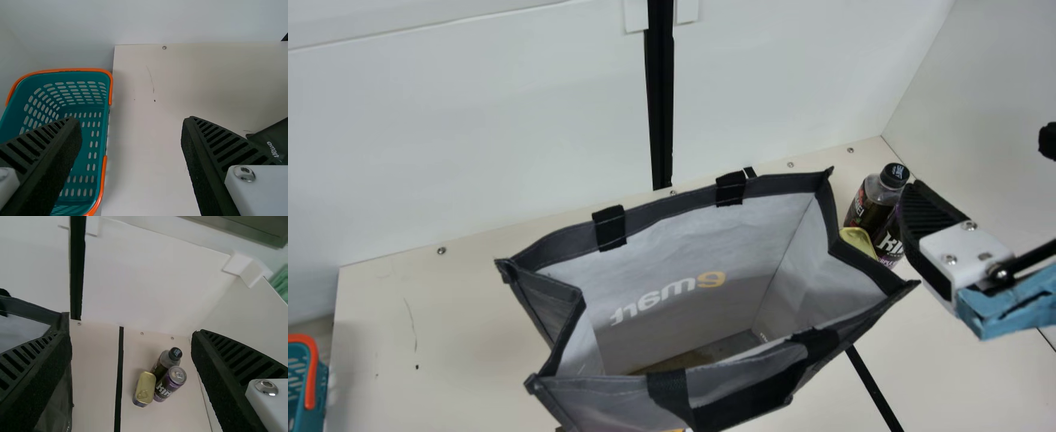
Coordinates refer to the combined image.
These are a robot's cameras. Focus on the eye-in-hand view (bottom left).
distance from camera to the spot at (x=249, y=398) (centimeters)	6.2
distance from camera to the can @ (x=165, y=388) (centimeters)	51.2
distance from camera to the spot at (x=163, y=337) (centimeters)	78.0
